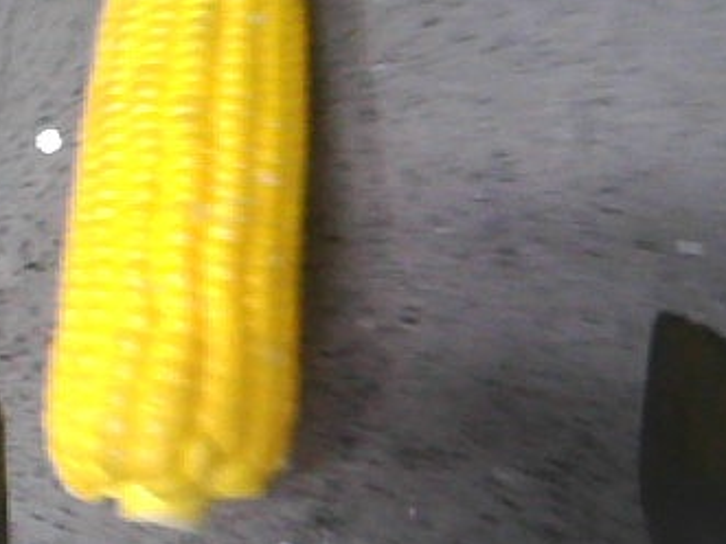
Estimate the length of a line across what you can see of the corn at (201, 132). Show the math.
Actual size ~ 4.6 cm
Endpoints: (84, 118), (306, 145)
Size in the image = sqrt((306 - 84)**2 + (145 - 118)**2) = 224 px
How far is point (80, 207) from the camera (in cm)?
21.4
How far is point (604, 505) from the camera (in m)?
0.225
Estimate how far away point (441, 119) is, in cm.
25.8
